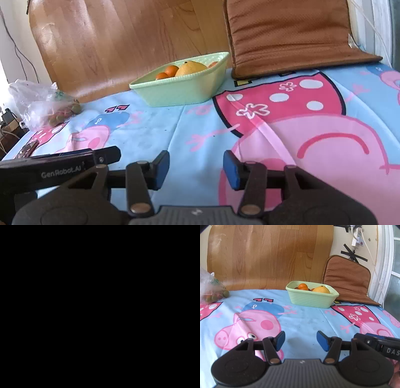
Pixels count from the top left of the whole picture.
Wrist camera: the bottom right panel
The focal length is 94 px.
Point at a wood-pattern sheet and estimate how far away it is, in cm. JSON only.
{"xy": [270, 256], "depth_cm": 39.1}
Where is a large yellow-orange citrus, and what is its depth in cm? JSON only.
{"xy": [321, 289], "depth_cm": 29.6}
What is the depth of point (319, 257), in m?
0.433
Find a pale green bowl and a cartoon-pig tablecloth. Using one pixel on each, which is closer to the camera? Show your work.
Pale green bowl: at (312, 299), depth ≈ 28.4 cm
Cartoon-pig tablecloth: at (300, 320), depth ≈ 23.2 cm
Compare the depths: 23.2 < 28.4
Closer to the camera: cartoon-pig tablecloth
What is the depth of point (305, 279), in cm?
49.9
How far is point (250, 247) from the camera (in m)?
0.342
